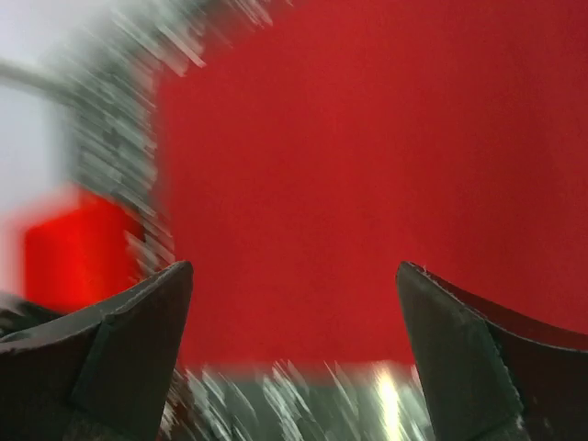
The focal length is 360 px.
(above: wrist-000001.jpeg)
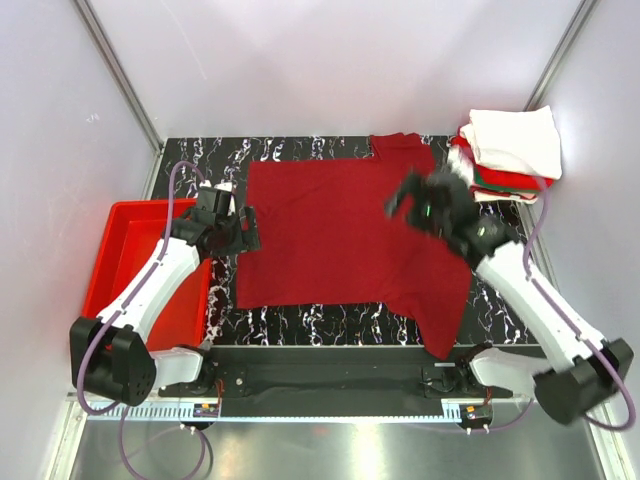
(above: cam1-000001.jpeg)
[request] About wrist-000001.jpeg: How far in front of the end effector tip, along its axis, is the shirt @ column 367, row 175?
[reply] 204 mm
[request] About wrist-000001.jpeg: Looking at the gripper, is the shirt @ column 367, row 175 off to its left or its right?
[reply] Right
